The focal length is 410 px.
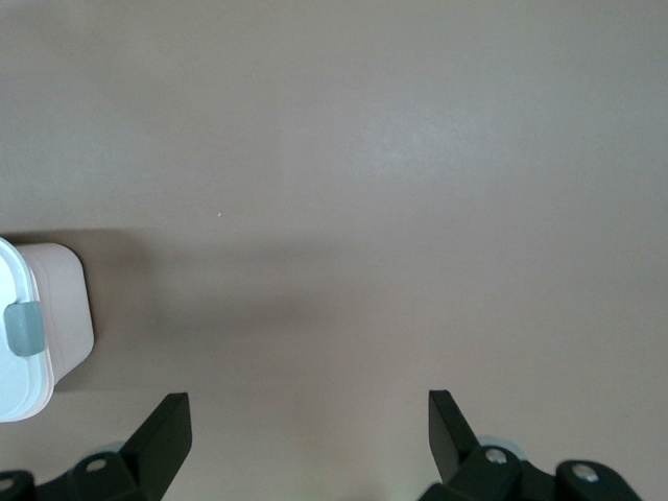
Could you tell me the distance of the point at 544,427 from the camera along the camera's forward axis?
0.641 m

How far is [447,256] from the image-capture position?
0.601m

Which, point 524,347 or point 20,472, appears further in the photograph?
point 524,347

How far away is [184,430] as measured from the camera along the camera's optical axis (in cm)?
15.1

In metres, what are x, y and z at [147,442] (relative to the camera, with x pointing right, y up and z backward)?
(-0.055, -0.055, -0.116)

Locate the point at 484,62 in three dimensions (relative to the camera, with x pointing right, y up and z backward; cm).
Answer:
(20.4, 26.2, -55.3)

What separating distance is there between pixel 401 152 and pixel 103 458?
53.5 centimetres

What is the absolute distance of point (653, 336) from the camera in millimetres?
609

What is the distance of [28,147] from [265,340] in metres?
0.459

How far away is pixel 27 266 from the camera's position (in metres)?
0.490

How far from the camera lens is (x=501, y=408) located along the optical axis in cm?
63.9

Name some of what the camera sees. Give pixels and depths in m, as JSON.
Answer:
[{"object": "box", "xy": [57, 303], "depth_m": 0.541}]

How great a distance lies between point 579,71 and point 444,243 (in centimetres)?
29.8

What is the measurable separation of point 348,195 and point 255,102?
187mm

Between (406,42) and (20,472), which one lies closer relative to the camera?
(20,472)

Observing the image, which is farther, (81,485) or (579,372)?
(579,372)

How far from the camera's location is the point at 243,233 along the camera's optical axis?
60.7 cm

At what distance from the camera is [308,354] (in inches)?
25.05
